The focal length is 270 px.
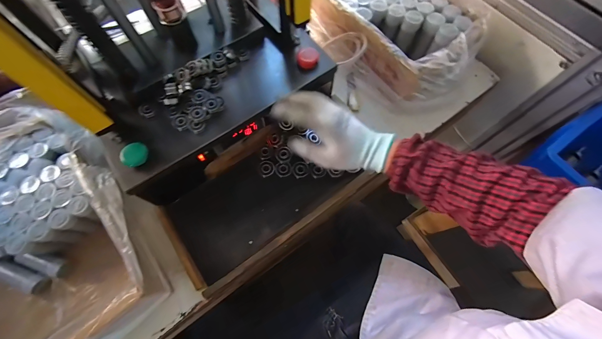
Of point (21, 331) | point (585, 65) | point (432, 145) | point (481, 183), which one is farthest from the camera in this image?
point (585, 65)

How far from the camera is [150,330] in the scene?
42.8 centimetres

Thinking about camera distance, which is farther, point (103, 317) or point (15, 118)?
point (15, 118)

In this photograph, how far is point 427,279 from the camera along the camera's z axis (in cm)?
48.7

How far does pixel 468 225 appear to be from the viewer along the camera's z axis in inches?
13.98

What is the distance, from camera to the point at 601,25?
0.446 meters

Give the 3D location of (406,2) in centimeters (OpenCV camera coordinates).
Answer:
(21.3, -33.9, 54.0)

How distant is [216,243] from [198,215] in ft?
0.204

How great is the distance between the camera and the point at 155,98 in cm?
43.3

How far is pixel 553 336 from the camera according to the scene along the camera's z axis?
0.614 feet

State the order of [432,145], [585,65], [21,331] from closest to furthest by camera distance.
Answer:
[432,145] → [21,331] → [585,65]

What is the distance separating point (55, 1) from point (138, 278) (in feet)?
1.148

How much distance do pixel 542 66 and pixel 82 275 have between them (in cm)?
96.2

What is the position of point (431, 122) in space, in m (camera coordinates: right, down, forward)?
(0.306, -0.110, 0.624)

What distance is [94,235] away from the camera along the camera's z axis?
445 millimetres

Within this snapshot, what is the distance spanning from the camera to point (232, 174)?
527mm

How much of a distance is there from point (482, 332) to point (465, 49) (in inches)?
17.93

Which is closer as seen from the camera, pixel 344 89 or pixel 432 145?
pixel 432 145

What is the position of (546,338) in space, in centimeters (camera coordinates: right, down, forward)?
(17.1, 11.8, 18.6)

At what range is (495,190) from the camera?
328mm

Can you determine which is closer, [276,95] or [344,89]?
[276,95]

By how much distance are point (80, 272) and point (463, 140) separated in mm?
940

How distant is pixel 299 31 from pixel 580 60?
528mm
